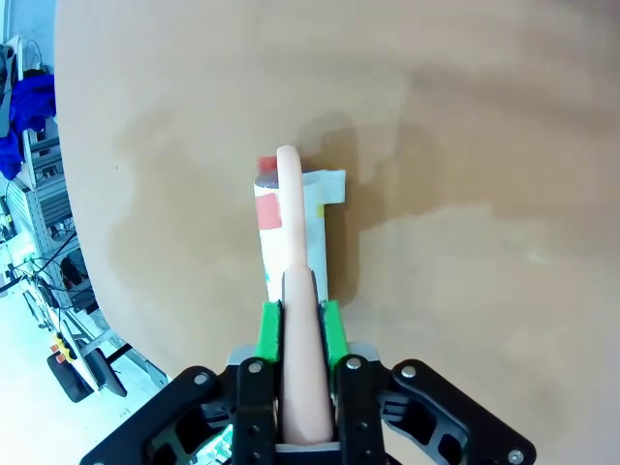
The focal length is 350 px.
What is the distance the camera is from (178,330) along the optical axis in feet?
1.36

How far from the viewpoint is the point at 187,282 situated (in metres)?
0.36

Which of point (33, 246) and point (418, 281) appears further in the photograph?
point (33, 246)

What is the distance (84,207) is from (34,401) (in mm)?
3285

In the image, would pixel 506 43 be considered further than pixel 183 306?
No

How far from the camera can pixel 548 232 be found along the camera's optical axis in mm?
160

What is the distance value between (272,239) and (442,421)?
128 mm

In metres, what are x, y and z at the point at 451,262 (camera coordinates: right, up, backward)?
(0.084, -0.014, -0.198)

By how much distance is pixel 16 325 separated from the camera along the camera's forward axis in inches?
99.14

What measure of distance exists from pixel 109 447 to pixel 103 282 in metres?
0.51

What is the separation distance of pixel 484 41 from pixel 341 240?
15.2 cm

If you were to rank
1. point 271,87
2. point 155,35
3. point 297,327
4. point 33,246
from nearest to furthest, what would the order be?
point 297,327 < point 271,87 < point 155,35 < point 33,246

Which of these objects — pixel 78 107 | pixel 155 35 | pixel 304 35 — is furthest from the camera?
pixel 78 107

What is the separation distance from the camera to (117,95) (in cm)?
30.5

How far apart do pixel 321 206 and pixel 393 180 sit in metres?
0.05

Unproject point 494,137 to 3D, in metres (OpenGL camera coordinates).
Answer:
(0.094, 0.052, -0.159)

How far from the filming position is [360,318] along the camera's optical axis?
9.90 inches

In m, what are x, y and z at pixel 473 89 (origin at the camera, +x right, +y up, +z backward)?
(0.082, 0.076, -0.155)

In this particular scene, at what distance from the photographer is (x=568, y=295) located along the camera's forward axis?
0.538ft

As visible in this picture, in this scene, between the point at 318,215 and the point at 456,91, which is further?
the point at 318,215

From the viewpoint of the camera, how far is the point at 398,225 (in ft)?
0.68

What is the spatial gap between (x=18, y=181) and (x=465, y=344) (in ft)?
5.29

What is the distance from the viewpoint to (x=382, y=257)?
0.22 meters
